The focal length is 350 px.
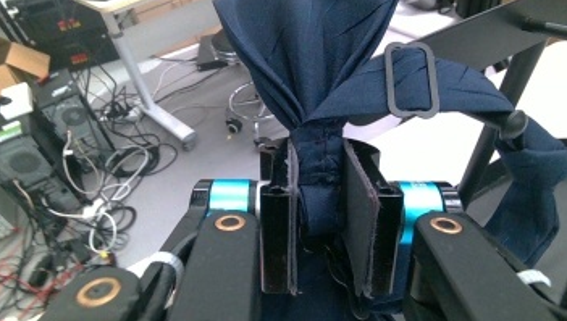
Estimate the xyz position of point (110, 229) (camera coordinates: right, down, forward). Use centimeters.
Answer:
(-59.8, 24.0, 120.8)

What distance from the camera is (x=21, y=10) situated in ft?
6.422

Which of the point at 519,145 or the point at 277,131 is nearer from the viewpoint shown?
the point at 519,145

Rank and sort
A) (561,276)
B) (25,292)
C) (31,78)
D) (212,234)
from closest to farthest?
(212,234)
(561,276)
(25,292)
(31,78)

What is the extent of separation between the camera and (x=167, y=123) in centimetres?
155.7

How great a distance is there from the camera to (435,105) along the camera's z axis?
3.09 inches

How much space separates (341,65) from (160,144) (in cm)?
156.4

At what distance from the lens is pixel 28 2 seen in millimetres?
1964

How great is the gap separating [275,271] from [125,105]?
188.6cm

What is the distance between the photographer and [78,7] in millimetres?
2094

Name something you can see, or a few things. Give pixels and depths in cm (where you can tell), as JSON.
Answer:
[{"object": "navy bow tie", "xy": [307, 57]}, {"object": "black oval slider buckle", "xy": [411, 79], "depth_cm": 8.1}]

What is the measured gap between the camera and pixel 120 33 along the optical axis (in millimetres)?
1388

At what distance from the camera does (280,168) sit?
85 mm

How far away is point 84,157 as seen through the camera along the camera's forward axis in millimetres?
1361

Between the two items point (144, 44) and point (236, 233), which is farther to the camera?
point (144, 44)

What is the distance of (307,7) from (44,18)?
2552 millimetres

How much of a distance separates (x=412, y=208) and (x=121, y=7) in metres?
1.172

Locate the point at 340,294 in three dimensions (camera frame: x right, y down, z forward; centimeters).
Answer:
(1.3, 3.2, 8.4)
